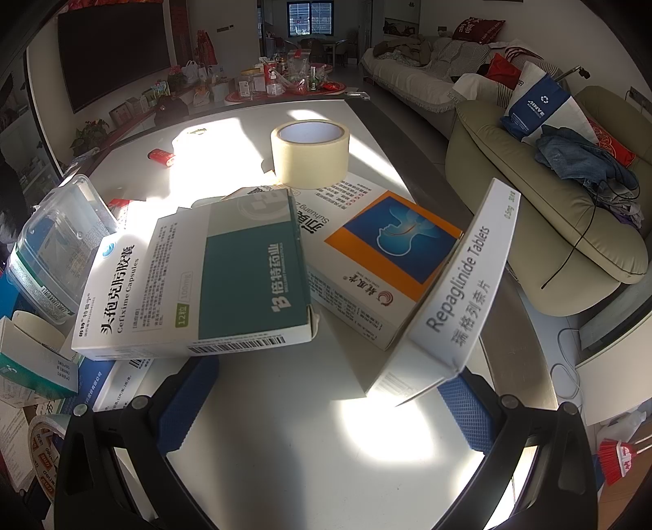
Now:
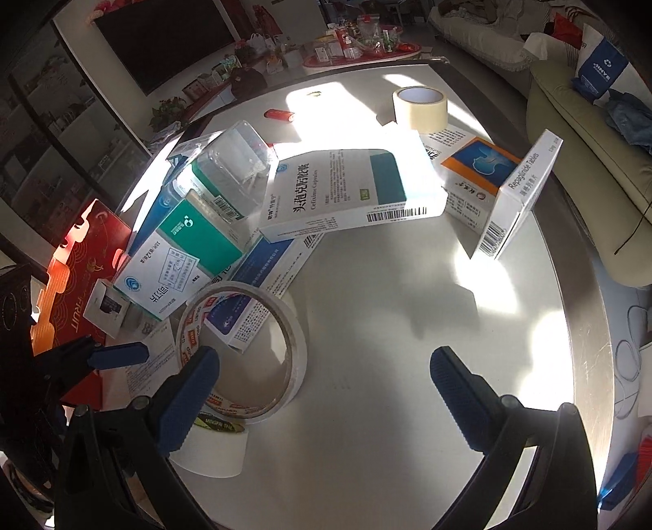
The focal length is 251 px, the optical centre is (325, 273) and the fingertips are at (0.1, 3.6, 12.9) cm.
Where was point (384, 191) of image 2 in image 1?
[209, 315]
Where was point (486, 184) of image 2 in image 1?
[396, 274]
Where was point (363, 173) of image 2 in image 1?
[189, 272]
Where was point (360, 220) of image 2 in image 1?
[183, 352]
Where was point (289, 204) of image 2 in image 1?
[99, 316]
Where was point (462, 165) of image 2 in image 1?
[359, 241]
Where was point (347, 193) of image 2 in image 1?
[160, 310]
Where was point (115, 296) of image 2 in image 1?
out of view
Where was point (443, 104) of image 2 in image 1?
[342, 144]
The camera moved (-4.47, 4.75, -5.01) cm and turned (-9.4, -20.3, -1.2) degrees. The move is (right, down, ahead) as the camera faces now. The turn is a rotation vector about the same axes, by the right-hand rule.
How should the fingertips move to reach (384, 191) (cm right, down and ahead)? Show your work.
In image 1: (209, 315)
Lens distortion: too large to triangulate
Depth ≈ 14.0 cm
Right of the camera ≈ 3.5 cm
Down from the camera ≈ -4.9 cm
From the fingertips = (right, down, depth) - fingertips = (3.5, -4.9, 14.0) - (0.1, 3.6, 12.9) = (3.4, -8.5, 1.1) cm
Would the fingertips close on that exact spot? no
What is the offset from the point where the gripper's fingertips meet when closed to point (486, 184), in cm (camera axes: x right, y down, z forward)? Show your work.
In image 1: (396, 274)
Lens distortion: too large to triangulate
Depth ≈ 14.0 cm
Right of the camera ≈ 11.3 cm
Down from the camera ≈ -6.2 cm
From the fingertips = (right, down, depth) - fingertips = (11.3, -6.2, 14.0) - (0.1, 3.6, 12.9) = (11.2, -9.8, 1.1) cm
Would the fingertips close on that exact spot? no
